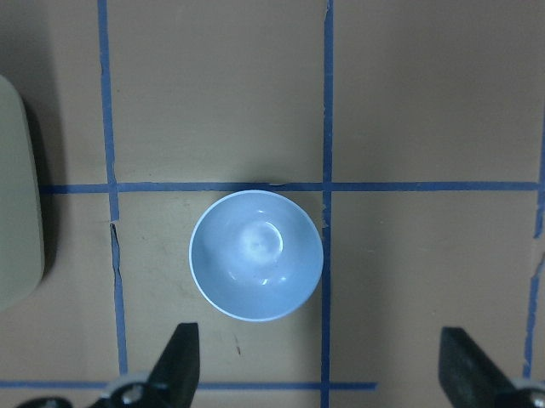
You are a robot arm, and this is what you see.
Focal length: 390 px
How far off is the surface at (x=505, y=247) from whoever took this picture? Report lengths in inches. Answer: Roughly 17.7 in.
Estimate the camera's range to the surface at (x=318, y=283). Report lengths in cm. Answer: Roughly 46.4 cm.
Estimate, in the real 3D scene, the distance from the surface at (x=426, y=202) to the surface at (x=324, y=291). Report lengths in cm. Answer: Roughly 15.4 cm.
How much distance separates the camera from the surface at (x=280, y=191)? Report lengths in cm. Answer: Roughly 44.8 cm.
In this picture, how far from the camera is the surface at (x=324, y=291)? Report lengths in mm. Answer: Roughly 464 mm.
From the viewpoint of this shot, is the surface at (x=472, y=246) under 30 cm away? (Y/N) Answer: N.
